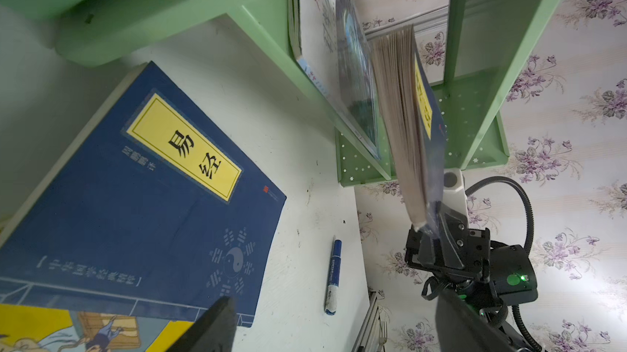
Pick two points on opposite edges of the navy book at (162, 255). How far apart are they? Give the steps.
Actual size ≈ 18.7 cm
Endpoints: (53, 167), (250, 325)
Size in the image = √((250 − 53)² + (325 − 167)²) = 253 px
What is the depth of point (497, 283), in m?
0.346
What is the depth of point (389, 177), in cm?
54.1
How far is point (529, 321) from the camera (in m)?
0.669
